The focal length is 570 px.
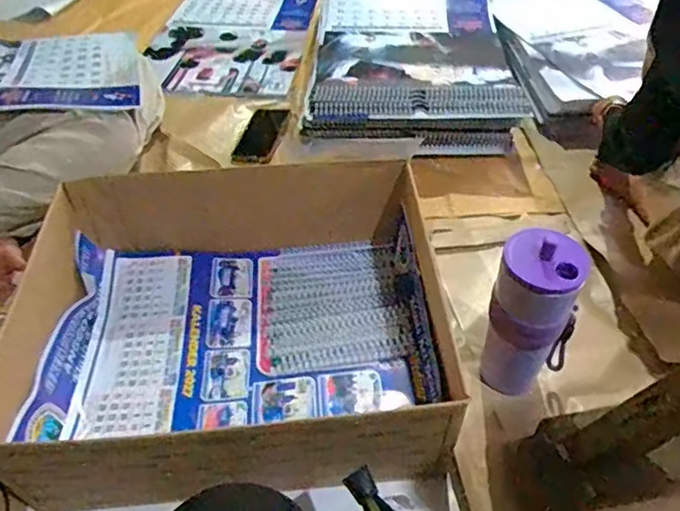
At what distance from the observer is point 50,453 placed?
1.673 feet

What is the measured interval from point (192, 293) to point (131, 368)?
125mm

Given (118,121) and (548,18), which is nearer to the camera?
(118,121)

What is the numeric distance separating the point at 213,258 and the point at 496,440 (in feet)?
1.460

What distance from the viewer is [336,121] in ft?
3.125

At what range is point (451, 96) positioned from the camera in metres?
1.005

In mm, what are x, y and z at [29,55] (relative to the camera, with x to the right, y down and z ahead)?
(-560, -360, 1015)

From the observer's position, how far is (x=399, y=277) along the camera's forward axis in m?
0.786

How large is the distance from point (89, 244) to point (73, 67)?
47.4 cm

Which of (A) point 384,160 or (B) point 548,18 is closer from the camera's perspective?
(A) point 384,160

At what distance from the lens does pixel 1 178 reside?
83.5 centimetres

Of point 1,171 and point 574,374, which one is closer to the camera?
point 574,374

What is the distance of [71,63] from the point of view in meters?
1.065

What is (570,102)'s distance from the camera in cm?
105.6

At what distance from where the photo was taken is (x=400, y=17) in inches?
51.75

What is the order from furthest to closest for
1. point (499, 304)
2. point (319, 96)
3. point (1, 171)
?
point (319, 96), point (1, 171), point (499, 304)

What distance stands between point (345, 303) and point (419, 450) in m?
0.246

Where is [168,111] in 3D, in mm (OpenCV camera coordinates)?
(-349, -293, 1149)

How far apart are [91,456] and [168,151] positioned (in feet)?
2.214

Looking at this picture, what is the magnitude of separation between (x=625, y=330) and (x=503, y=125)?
43.0cm

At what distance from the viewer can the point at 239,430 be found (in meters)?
0.519

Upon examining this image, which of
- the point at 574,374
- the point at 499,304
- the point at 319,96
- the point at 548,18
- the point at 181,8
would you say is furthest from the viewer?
the point at 181,8

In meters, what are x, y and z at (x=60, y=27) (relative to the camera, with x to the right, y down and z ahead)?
(-0.738, -0.603, 1.484)
